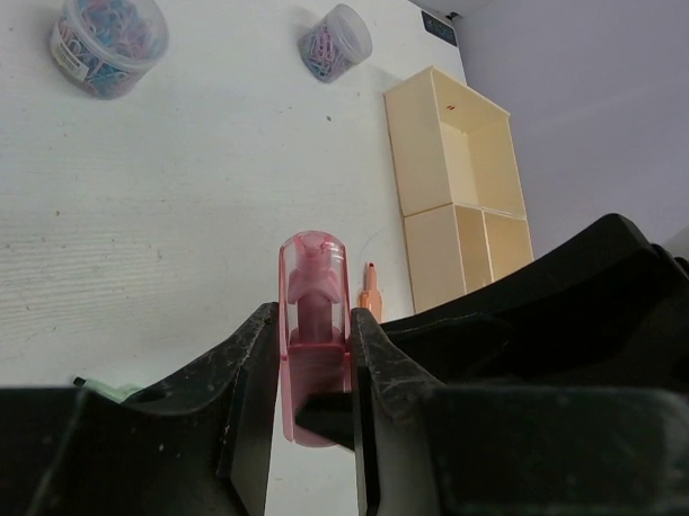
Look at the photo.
<question>Seen from the camera, which is farther off, the surface at (445,336) or the surface at (600,171)?</question>
<answer>The surface at (600,171).</answer>
<question>Seen from the camera, which is farther off, the surface at (100,230) or the surface at (300,302)?</question>
<answer>The surface at (100,230).</answer>
<question>Seen from the camera, which is farther off, the surface at (118,106) or the surface at (268,127)?</question>
<answer>The surface at (268,127).</answer>
<question>Estimate depth: the surface at (414,71). No need to be exact.</question>
<answer>65 cm.</answer>
<question>how far away is the surface at (414,71) from the surface at (445,336)
No need to be exact.</question>
<answer>57 cm.</answer>
